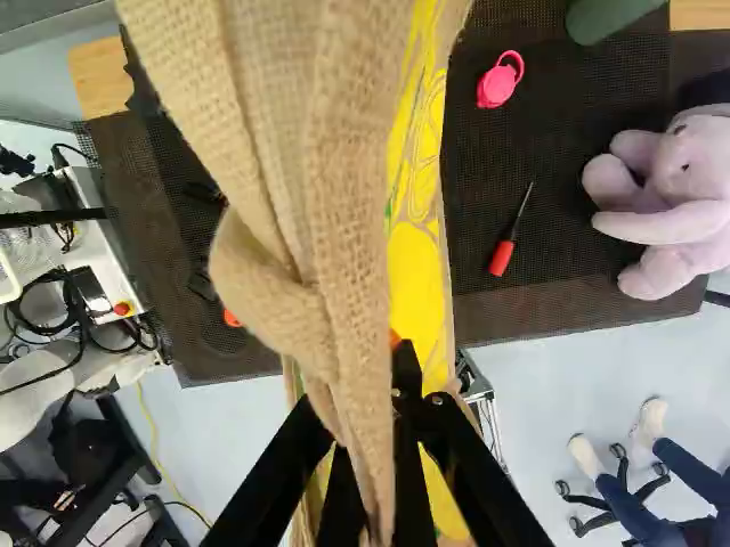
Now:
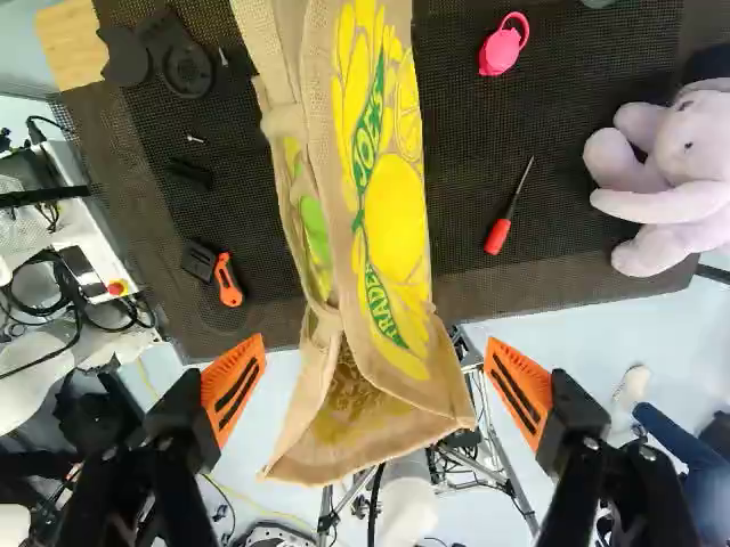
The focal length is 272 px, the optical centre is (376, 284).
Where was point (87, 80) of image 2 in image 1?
[112, 110]
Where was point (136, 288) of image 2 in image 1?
[142, 309]
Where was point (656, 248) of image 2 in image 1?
[662, 270]
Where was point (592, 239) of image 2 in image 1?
[596, 263]
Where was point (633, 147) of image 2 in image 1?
[631, 172]
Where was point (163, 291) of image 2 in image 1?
[168, 310]
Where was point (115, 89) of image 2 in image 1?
[138, 118]
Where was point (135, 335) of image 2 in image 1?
[136, 357]
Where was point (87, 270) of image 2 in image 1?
[96, 290]
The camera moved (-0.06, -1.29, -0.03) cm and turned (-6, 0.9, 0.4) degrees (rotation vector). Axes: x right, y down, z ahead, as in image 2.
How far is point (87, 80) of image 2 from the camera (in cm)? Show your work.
Match in image 1: (112, 110)
Lens distortion: too large to triangulate
Depth by eye ~ 37.8 cm
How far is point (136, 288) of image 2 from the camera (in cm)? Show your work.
Match in image 1: (142, 309)
Lens distortion: small
Corrected for the turn = (142, 309) rotated by (6, -0.9, -0.4) degrees = (136, 282)
Disparity in y = 282 - 288 = -6 px, too small to triangulate
Depth by eye ~ 65.2 cm
